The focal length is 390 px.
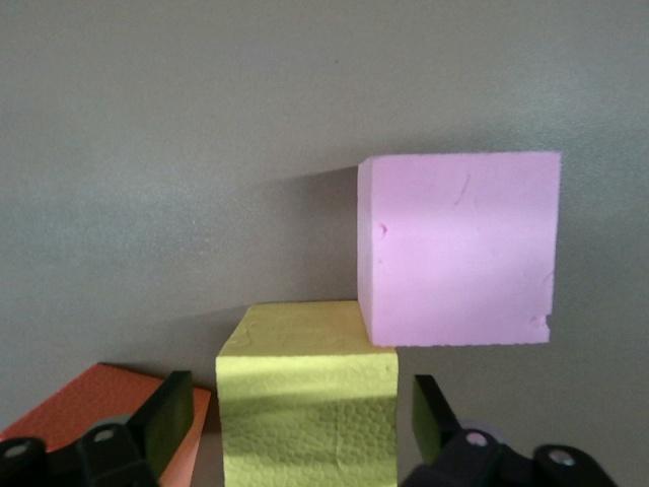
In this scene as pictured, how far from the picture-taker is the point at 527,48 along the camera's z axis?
0.571ft

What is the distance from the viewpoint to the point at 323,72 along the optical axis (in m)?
0.175

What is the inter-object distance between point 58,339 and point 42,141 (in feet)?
0.311

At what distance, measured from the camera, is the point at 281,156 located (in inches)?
7.10

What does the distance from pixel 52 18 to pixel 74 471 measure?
0.182m

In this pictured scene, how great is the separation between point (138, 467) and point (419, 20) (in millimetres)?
191

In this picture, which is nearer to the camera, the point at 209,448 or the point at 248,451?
the point at 248,451

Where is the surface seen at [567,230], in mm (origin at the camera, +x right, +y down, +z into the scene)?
(114, -8, 185)

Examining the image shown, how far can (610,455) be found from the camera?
0.201 metres

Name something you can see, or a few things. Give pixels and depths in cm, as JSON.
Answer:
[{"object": "yellow block", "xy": [306, 405], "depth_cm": 13.0}, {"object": "orange block", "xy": [100, 405], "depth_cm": 16.4}]

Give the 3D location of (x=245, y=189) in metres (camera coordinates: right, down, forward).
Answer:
(-0.038, -0.027, 0.182)

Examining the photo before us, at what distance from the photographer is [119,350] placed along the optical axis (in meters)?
0.193

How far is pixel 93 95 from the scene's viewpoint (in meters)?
0.176

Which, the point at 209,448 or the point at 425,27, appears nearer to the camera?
the point at 425,27

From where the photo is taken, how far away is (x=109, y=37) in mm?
173

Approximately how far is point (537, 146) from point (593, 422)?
0.468ft

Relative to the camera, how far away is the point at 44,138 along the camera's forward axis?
179mm

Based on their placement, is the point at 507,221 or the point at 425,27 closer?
the point at 507,221
